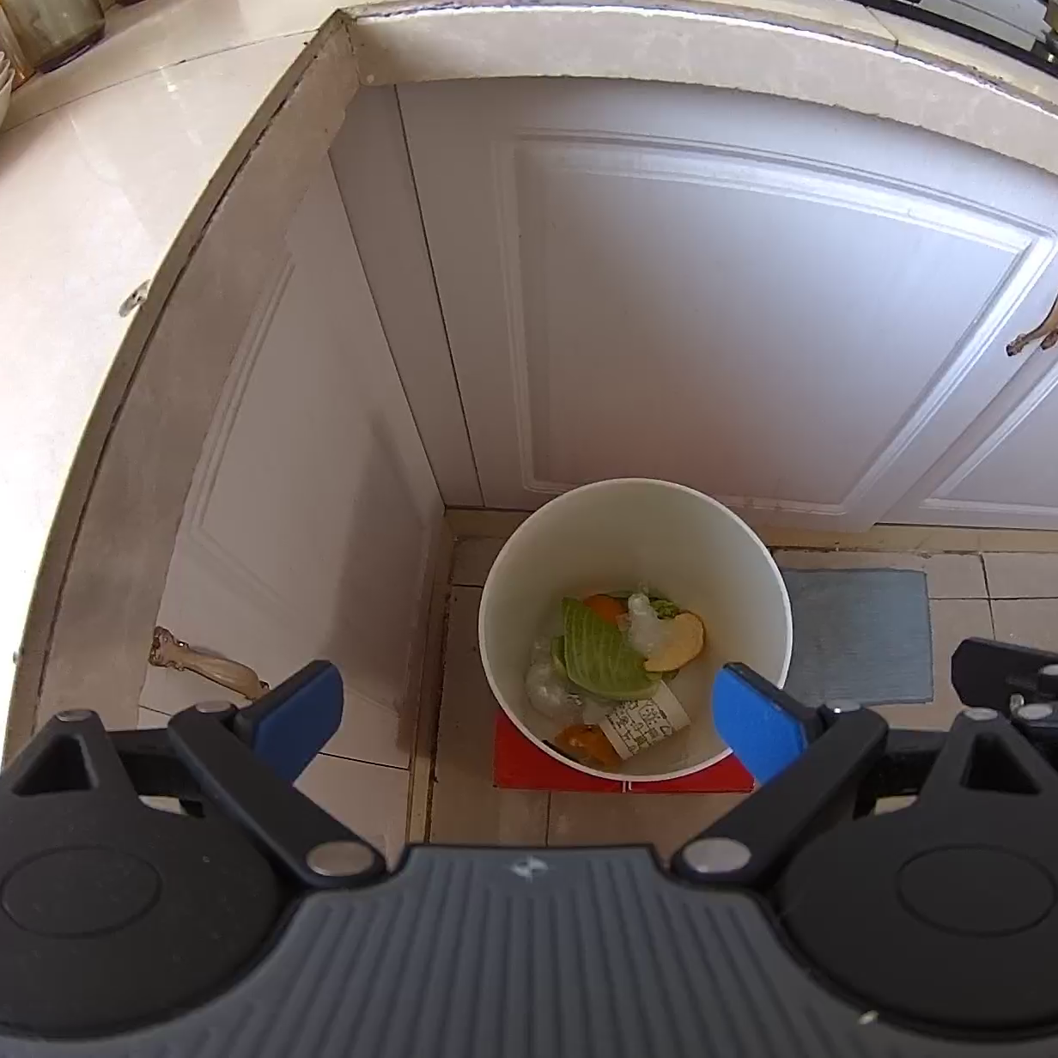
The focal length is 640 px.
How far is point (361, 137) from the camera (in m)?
0.376
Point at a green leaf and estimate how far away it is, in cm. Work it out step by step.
Location: (605, 664)
Opposite edges: (564, 633), (650, 692)
Size in the image = √((650 - 564)² + (692 - 633)²) = 104 px
Actual size ≈ 11.3 cm
Distance from the camera = focal length · actual size / size in the image = 640 · 11.3 / 104 = 69.5 cm
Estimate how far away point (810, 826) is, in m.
0.066
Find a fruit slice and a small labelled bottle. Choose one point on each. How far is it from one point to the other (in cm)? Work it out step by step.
Fruit slice: at (681, 645), depth ≈ 67.0 cm
Small labelled bottle: at (633, 726), depth ≈ 64.0 cm
Gap across the image ≈ 9.8 cm
Depth gap = 67.0 - 64.0 = 3.0 cm
Total distance = √(gap across the image² + depth gap²) = √(9.8² + 3.0²) = 10.2 cm
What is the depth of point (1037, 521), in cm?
84.1
